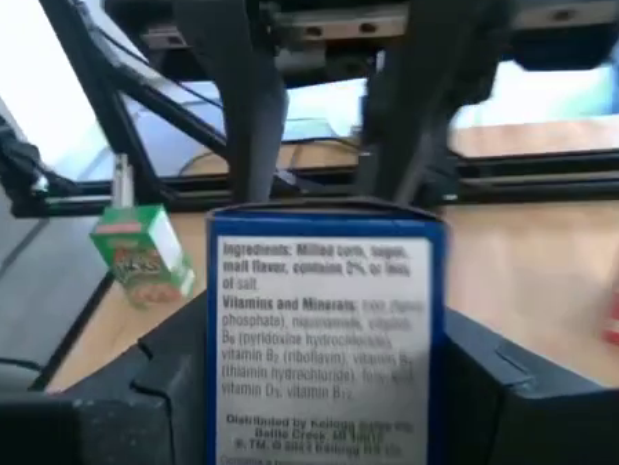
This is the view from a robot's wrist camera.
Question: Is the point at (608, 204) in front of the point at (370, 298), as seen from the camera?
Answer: no

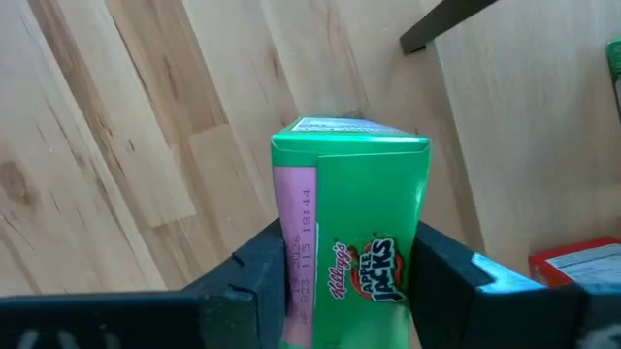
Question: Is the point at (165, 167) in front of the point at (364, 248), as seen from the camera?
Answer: no

